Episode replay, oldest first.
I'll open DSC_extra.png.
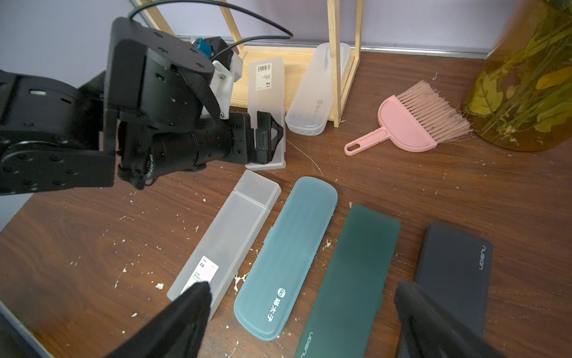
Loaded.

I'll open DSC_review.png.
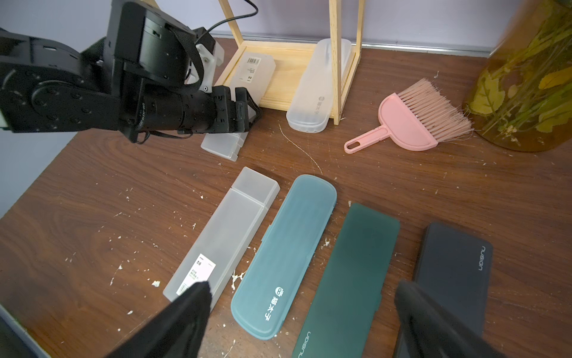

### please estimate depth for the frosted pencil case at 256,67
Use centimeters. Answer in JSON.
{"value_cm": 44.2}

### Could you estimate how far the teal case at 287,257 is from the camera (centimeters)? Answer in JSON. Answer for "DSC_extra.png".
{"value_cm": 29.4}

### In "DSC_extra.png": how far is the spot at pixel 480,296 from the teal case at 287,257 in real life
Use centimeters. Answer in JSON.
{"value_cm": 23.0}

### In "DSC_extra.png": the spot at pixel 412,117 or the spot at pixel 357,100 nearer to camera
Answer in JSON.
{"value": "spot at pixel 412,117"}

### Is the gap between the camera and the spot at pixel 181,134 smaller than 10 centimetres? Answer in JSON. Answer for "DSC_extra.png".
{"value": false}

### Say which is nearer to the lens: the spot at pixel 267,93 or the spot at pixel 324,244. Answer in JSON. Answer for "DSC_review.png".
{"value": "spot at pixel 324,244"}

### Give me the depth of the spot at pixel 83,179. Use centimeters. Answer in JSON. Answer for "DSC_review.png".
{"value_cm": 46.4}

